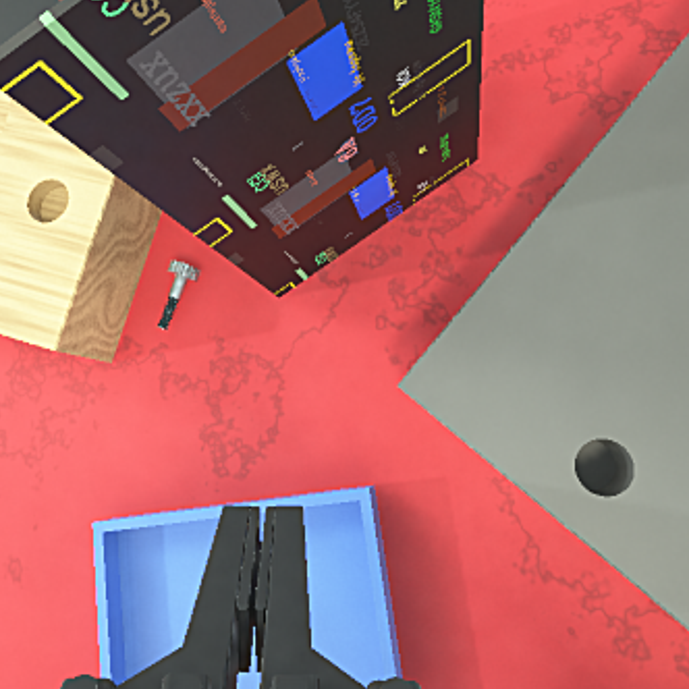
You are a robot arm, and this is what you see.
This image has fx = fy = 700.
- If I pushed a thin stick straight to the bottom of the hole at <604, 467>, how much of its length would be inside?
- 0.020 meters
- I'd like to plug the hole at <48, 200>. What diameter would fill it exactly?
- 0.013 meters
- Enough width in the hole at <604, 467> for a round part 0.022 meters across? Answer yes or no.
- No
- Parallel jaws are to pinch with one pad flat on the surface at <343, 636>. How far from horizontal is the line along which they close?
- 90 deg
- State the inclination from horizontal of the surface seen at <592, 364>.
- 0 deg
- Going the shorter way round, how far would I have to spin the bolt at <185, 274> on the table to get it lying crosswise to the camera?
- 70 deg
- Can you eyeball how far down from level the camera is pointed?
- 78 deg
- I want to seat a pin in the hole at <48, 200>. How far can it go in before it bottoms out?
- 0.006 meters
